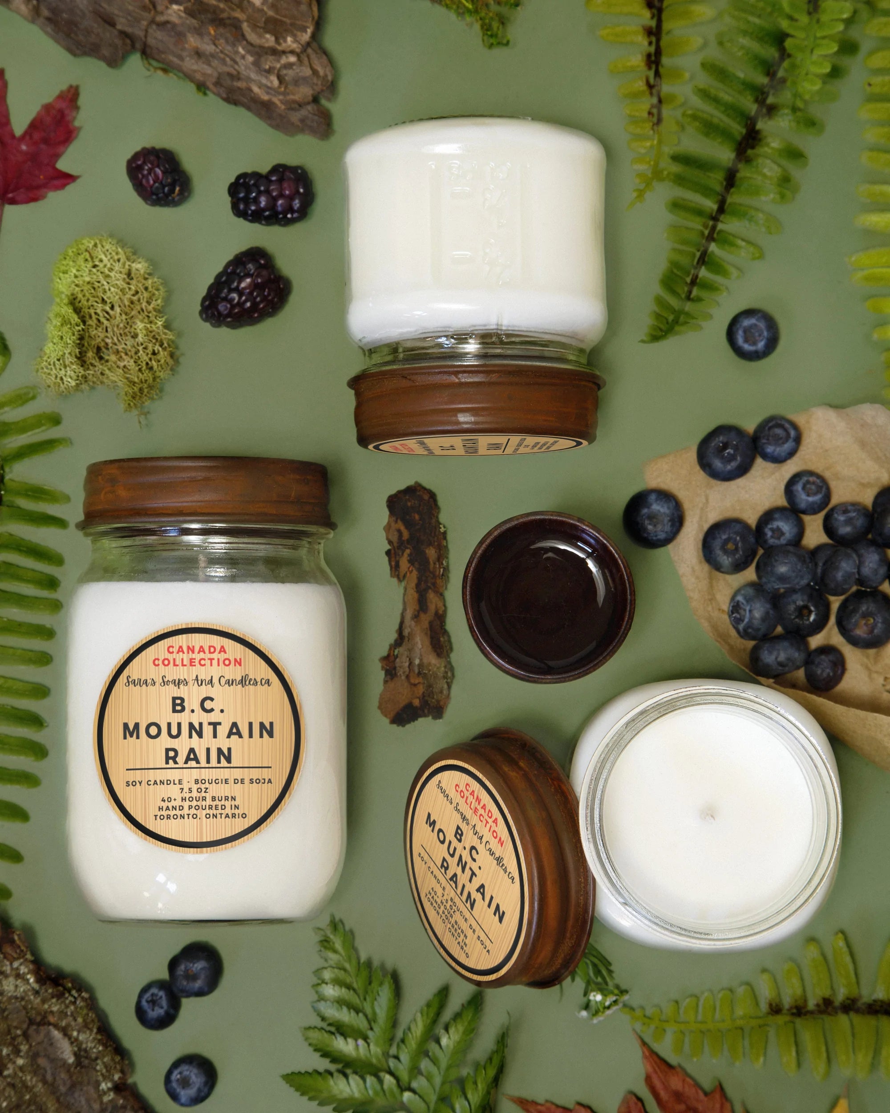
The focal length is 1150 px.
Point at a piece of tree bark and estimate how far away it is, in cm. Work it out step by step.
Location: (419, 610)
Opposite edges: (415, 719), (417, 483)
Apparent size = √((417 - 415)² + (719 - 483)²) = 236 px
Physical size ≈ 7.5 cm
Distance = focal length · physical size / apparent size = 1150 · 7.5 / 236 = 36.5 cm
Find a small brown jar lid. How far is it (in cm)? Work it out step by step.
Location: (499, 862)
Opposite edges: (474, 739), (525, 984)
Apparent size = √((525 - 474)² + (984 - 739)²) = 250 px
Physical size ≈ 7.0 cm
Distance = focal length · physical size / apparent size = 1150 · 7.0 / 250 = 32.2 cm
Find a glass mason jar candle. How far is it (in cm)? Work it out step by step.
Location: (208, 693)
Opposite edges: (205, 456), (205, 917)
Apparent size = 917 - 456 = 461 px
Physical size ≈ 12.8 cm
Distance = focal length · physical size / apparent size = 1150 · 12.8 / 461 = 31.9 cm
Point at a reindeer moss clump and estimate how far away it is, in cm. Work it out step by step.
Location: (107, 325)
Opposite edges: (94, 236), (125, 410)
Apparent size = √((125 - 94)² + (410 - 236)²) = 177 px
Physical size ≈ 5.4 cm
Distance = focal length · physical size / apparent size = 1150 · 5.4 / 177 = 35.1 cm
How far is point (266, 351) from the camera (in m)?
0.361
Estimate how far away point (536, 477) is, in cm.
36.4
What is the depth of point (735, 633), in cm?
35.9
